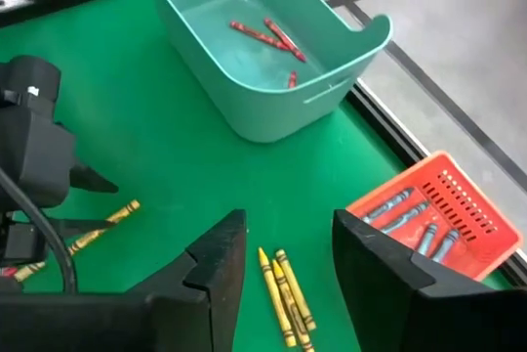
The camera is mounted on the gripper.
Please report the left/right offset of the orange basket located at (x=471, y=211) from the gripper. -> 0.200 m to the right
please estimate depth for the teal bin located at (x=277, y=93) -> 0.260 m
Tell me the distance from the viewpoint to the orange basket located at (x=471, y=211). -> 0.321 m
As seen by the hand camera, should the hand move up or down to line up on the teal bin located at (x=277, y=93)? -> up
